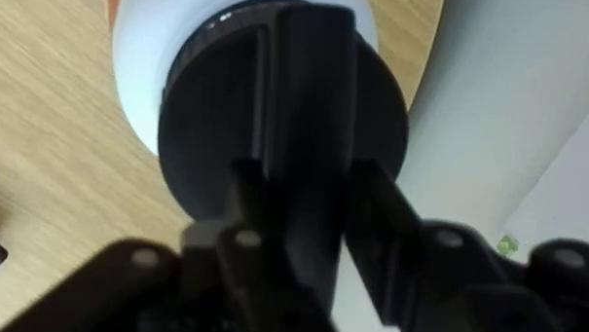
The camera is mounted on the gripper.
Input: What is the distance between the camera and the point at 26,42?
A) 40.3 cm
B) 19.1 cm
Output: A)
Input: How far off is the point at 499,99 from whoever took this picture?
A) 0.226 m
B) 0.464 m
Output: B)
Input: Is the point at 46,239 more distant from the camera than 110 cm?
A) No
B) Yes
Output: A)
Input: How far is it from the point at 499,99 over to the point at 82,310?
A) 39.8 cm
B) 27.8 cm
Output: A)
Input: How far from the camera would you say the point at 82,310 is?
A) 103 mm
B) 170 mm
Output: A)
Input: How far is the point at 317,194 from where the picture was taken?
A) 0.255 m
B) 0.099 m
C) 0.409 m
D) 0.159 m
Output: D)
